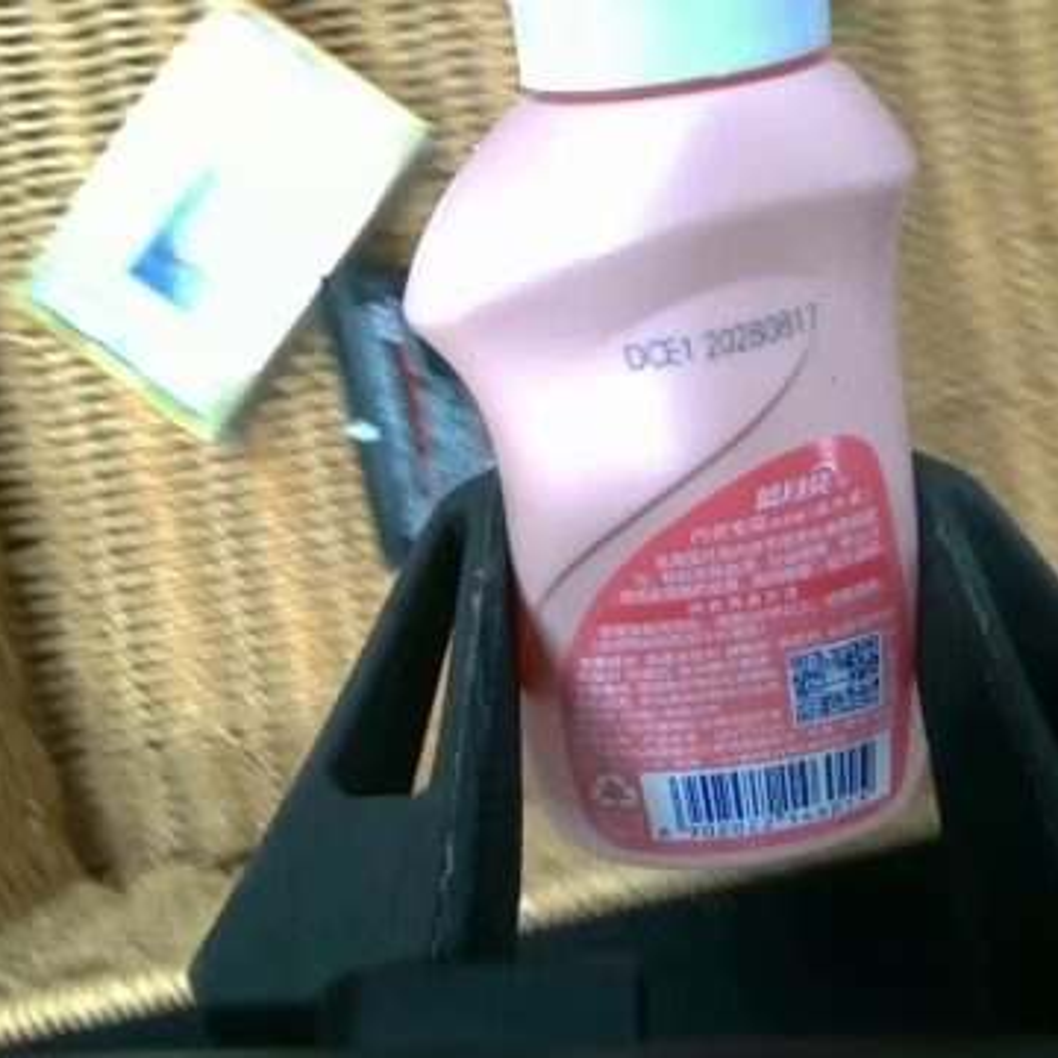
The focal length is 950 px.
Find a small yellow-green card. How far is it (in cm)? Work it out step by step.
Position in the image: (221, 216)
Opposite edges: (111, 370), (329, 57)
Span in the image = sqrt((329 - 111)**2 + (370 - 57)**2) = 381 px
Real span ~ 9.6 cm
Distance = focal length * real span / span in the image = 950 * 9.6 / 381 = 23.9 cm
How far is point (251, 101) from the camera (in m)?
0.235
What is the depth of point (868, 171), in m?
0.088
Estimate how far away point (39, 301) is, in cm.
23.5
